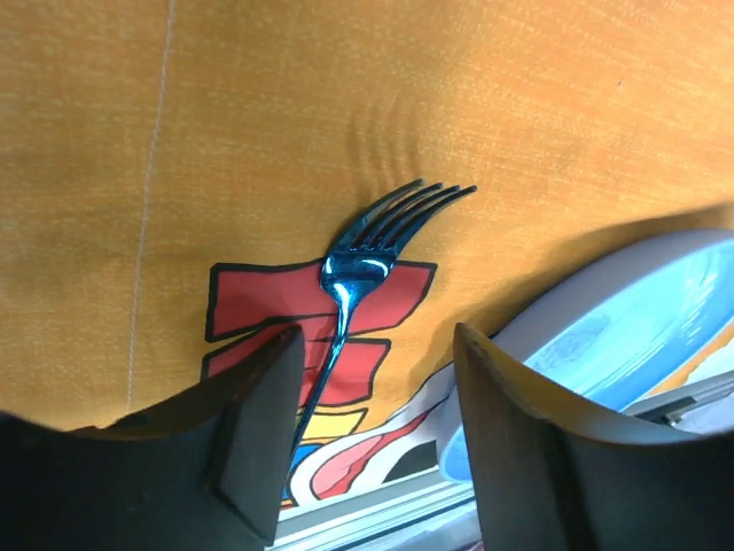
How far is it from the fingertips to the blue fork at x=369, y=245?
About 3.6 cm from the blue fork at x=369, y=245.
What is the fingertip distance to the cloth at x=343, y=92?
About 8.0 cm from the cloth at x=343, y=92.
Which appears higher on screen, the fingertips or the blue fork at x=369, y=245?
The blue fork at x=369, y=245 is higher in the image.
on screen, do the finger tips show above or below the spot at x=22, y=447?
The finger tips appear above the spot at x=22, y=447 in the frame.
